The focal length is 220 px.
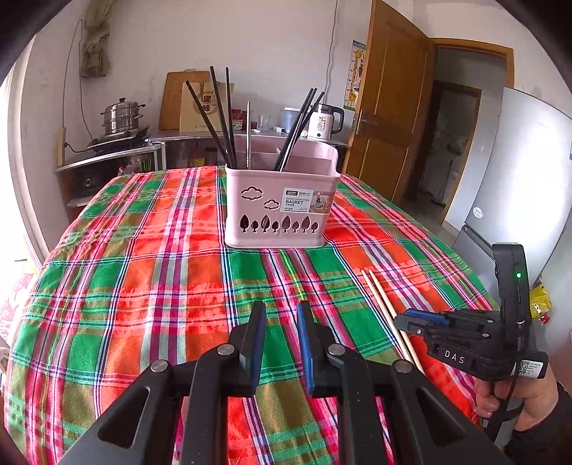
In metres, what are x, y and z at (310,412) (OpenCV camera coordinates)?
(0.021, 0.129, 0.140)

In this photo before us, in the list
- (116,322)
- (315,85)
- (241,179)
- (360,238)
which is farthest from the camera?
(315,85)

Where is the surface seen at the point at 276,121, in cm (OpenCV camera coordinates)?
(-4.9, -96.4, 144.2)

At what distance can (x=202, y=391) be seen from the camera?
5.5 centimetres

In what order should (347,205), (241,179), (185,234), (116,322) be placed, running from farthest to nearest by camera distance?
(347,205) > (185,234) > (241,179) > (116,322)

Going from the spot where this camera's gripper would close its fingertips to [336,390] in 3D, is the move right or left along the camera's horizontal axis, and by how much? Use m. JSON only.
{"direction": "right", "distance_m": 0.018}

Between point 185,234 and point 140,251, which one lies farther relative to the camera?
point 185,234

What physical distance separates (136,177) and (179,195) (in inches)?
8.32

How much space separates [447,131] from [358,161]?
2818 mm

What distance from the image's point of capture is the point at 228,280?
9.57 inches

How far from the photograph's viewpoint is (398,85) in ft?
3.524

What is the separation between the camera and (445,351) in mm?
130

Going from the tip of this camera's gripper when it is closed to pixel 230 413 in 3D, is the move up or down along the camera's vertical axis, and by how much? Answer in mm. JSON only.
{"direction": "down", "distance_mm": 90}

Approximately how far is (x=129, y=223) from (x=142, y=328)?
0.217 metres

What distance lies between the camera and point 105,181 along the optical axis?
974 millimetres

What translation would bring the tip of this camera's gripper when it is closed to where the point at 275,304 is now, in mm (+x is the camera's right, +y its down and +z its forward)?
(-8, 22, 96)

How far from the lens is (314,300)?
23.7 centimetres

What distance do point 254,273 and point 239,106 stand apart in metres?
1.503

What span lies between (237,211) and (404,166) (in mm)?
1851

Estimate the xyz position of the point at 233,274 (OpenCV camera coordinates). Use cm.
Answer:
(-5.8, 2.8, 25.1)

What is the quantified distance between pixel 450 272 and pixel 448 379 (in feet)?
0.736

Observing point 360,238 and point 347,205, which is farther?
point 347,205

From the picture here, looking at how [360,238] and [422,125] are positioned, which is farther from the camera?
[422,125]

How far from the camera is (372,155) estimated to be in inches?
54.61

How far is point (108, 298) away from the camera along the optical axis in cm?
18.6

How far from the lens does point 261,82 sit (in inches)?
48.30

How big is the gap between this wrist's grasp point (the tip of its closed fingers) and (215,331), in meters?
0.096
